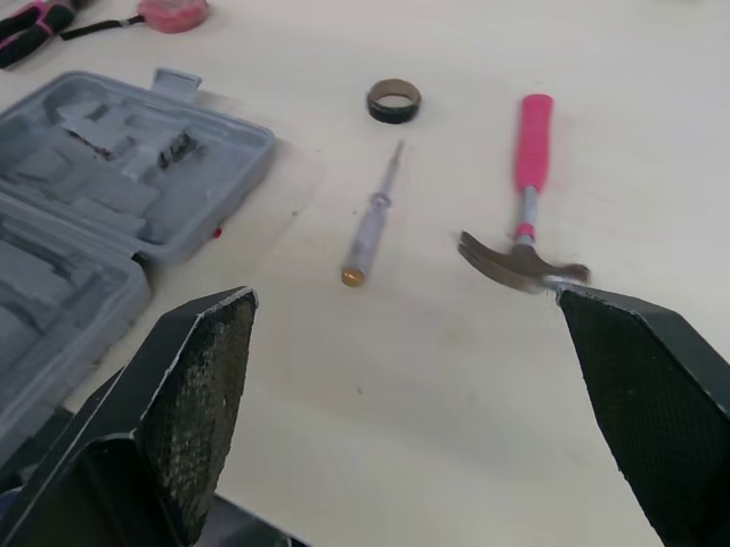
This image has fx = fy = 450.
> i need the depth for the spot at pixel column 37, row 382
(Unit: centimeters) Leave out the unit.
21
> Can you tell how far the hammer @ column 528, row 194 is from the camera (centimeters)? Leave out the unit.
29
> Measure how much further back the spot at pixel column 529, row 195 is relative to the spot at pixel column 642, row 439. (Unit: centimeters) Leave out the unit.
21
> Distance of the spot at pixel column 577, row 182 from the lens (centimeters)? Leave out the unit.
30
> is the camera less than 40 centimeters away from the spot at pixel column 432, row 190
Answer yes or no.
yes
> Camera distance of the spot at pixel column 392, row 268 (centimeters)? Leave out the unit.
26
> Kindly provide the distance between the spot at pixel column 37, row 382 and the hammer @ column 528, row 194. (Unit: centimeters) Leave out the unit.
29
